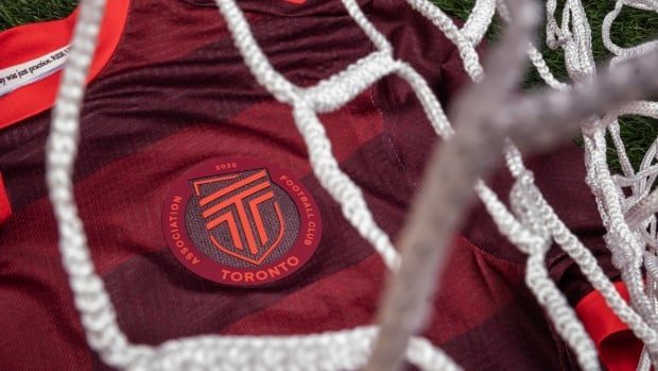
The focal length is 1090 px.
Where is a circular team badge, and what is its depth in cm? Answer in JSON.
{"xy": [241, 222], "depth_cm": 55.1}
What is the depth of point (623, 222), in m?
0.47
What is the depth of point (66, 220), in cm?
34.8
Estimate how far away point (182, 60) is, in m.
0.58
